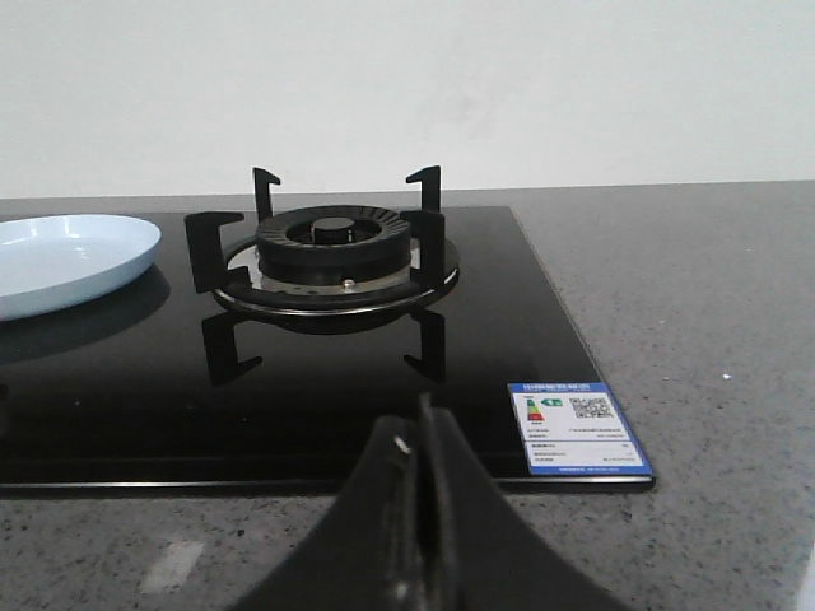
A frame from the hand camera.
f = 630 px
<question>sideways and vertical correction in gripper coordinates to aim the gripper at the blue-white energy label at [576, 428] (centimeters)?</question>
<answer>6.9 right / 7.6 down</answer>
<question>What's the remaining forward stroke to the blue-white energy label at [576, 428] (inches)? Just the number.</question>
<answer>5.1</answer>
